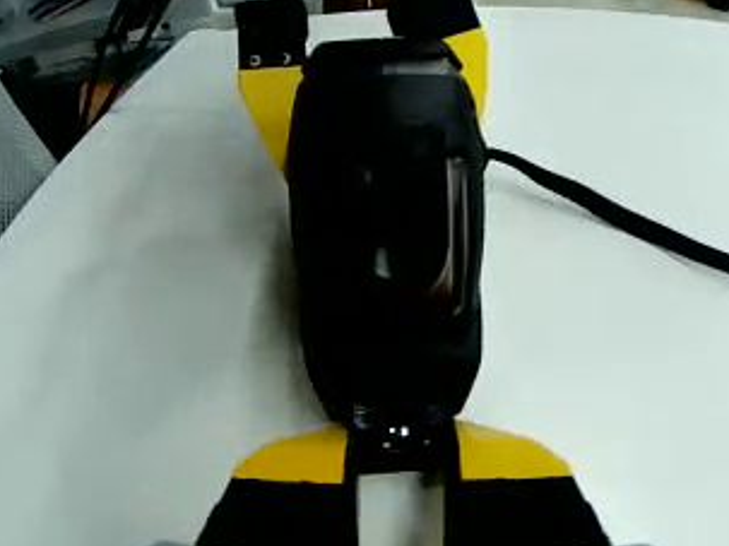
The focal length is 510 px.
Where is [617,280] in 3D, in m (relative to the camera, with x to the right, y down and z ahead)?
(0.099, 0.006, 0.184)

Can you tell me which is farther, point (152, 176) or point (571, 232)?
point (152, 176)

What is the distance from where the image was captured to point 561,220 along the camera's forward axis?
0.709 feet

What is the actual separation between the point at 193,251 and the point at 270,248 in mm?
37

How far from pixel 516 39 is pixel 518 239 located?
1.000ft

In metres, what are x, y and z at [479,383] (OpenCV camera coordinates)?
(0.036, 0.036, 0.159)

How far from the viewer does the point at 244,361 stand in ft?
0.57

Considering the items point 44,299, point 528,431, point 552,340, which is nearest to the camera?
point 528,431

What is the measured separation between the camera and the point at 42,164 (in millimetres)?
292

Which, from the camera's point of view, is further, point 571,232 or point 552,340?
point 571,232

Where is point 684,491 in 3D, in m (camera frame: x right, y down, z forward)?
(0.089, 0.068, 0.116)

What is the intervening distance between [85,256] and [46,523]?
13.9 centimetres

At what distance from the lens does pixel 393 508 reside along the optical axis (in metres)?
0.13

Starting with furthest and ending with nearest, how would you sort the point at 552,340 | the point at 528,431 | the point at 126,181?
the point at 126,181 > the point at 552,340 > the point at 528,431

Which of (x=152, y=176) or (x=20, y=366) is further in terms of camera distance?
(x=152, y=176)

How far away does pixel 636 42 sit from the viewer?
412 mm

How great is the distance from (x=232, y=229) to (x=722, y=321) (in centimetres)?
21.5

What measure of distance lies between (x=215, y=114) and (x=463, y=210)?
0.28 metres

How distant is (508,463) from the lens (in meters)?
0.10

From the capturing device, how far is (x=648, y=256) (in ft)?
0.63

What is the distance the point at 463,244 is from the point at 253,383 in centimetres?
8.8

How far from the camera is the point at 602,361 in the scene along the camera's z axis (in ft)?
0.52

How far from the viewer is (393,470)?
0.12 meters
